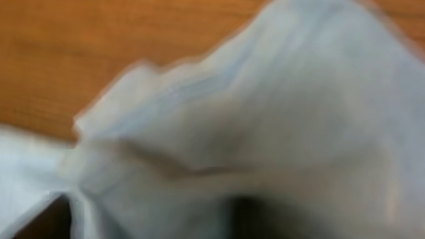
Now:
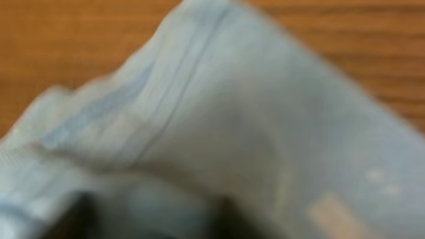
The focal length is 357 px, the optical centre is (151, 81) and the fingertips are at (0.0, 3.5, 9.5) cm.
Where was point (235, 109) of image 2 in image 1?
[336, 110]
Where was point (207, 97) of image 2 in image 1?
[306, 94]
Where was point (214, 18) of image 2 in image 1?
[319, 13]
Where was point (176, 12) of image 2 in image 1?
[278, 3]
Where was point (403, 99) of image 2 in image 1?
out of view
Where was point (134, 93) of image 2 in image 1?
[225, 81]
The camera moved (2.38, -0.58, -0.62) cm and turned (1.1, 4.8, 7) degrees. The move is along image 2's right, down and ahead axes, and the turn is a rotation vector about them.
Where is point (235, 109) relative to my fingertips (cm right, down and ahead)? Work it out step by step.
Match in image 1: (336, 110)
Lens distortion: small
Without the rotation = (336, 110) rotated by (-1.1, -4.8, -7) degrees = (302, 95)
Disparity in x = 302 - 235 = 67 px
Pixels from centre = 302 - 151 = 151 px
Depth = (focal length * move right - pixels from centre * move ahead) / disparity = (357 * 2.38 - 151 * (-0.62)) / 67 = (849.66 - (-93.62)) / 67 = 943.28 / 67 = 14.1 cm
Right of the camera = (x - centre x) * depth / focal length = (235 - 151) * 14.1 / 357 = 3.3 cm
Down from the camera = (y - centre y) * depth / focal length = (109 - 81) * 14.1 / 357 = 1.1 cm
From the fingertips = (right, down, depth) - fingertips = (3.3, 1.1, 14.1) - (0.0, 3.5, 9.5) = (3.3, -2.4, 4.6) cm
Would closing now pinch that exact spot? no
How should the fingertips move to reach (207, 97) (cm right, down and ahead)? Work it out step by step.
Match in image 1: (306, 94)
Lens distortion: small
Without the rotation = (306, 94) rotated by (-1.1, -4.8, -7) degrees = (273, 84)
Disparity in x = 273 - 207 = 66 px
Pixels from centre = 273 - 151 = 122 px
Depth = (focal length * move right - pixels from centre * move ahead) / disparity = (357 * 2.38 - 122 * (-0.62)) / 66 = (849.66 - (-75.64)) / 66 = 925.3 / 66 = 14.0 cm
Right of the camera = (x - centre x) * depth / focal length = (207 - 151) * 14.0 / 357 = 2.2 cm
Down from the camera = (y - centre y) * depth / focal length = (97 - 81) * 14.0 / 357 = 0.6 cm
From the fingertips = (right, down, depth) - fingertips = (2.2, 0.6, 14.0) - (0.0, 3.5, 9.5) = (2.2, -2.9, 4.5) cm
Would closing now pinch that exact spot? no
